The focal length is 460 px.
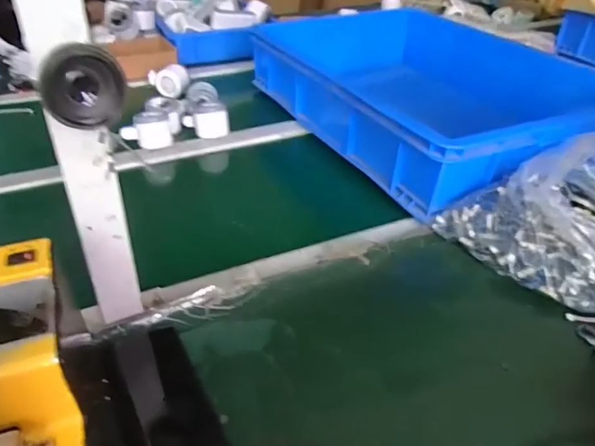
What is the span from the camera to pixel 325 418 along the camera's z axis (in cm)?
41.1

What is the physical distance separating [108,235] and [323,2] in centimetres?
228.4

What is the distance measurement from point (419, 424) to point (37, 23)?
0.432 meters

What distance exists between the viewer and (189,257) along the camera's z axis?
3.144ft

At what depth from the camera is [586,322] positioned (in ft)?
1.696

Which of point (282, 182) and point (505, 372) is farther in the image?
point (282, 182)

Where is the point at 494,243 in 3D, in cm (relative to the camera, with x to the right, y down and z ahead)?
(22.7, 2.6, 56.1)

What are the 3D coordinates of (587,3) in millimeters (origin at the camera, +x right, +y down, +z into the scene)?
(643, -487, 1134)

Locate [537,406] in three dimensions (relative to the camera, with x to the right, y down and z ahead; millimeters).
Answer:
(212, 165, 420)

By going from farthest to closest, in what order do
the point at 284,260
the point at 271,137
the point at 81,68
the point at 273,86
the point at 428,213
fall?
the point at 273,86 > the point at 271,137 > the point at 428,213 > the point at 284,260 > the point at 81,68

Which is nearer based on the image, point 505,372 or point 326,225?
point 505,372

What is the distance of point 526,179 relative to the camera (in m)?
0.579

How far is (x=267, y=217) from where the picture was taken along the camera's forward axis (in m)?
0.983

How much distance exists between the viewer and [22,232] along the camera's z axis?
1265 mm

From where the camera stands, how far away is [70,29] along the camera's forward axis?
0.302 meters

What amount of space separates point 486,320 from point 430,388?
0.394 feet

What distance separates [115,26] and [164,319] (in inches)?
33.10

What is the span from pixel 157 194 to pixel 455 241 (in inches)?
20.91

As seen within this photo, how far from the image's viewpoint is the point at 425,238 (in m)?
0.595

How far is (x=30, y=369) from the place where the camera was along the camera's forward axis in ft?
0.863

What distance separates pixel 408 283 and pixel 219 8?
856mm

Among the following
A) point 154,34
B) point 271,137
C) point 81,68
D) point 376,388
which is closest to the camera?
point 81,68

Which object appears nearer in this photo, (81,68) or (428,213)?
(81,68)
